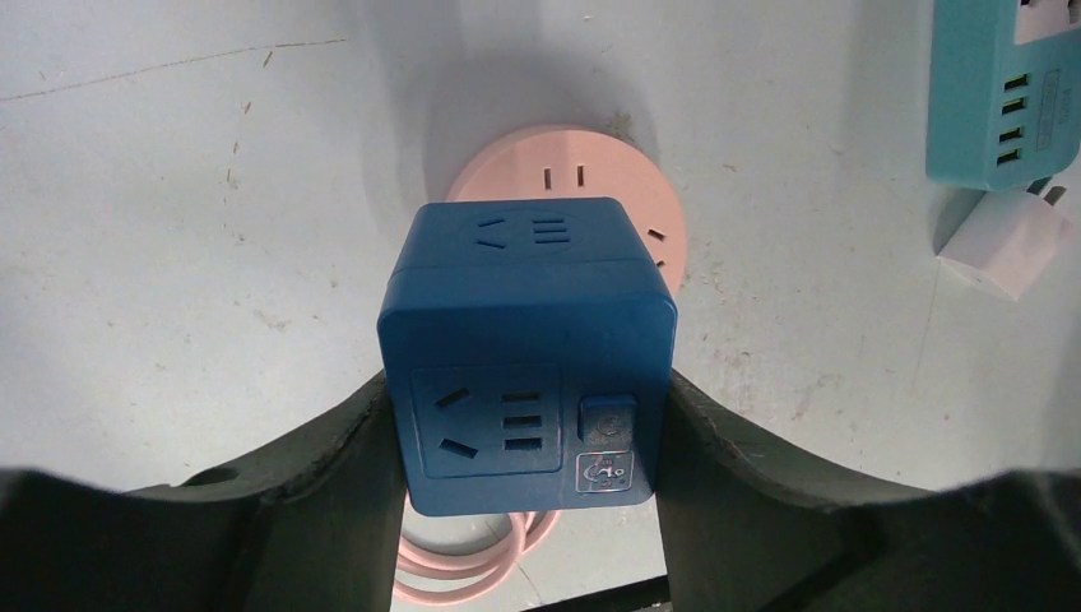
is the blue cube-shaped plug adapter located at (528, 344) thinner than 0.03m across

no

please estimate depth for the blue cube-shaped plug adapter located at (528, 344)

10.7cm or so.

